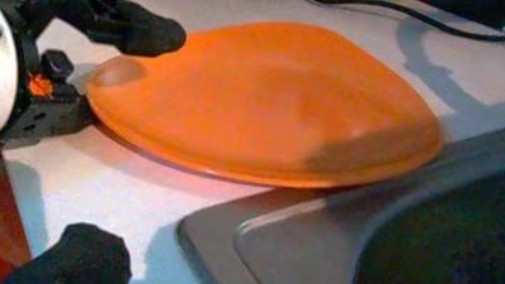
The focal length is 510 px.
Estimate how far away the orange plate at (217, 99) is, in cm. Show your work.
Actual size ≈ 23.3 cm
Edges: (87, 89), (434, 116)
Apparent size = sqrt((434 - 87)^2 + (116 - 89)^2) = 348 px
Depth = focal length * actual size / apparent size = 510 * 23.3 / 348 = 34.1 cm
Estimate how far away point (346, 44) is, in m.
0.411
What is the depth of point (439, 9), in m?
0.541
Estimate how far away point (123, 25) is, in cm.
26.2
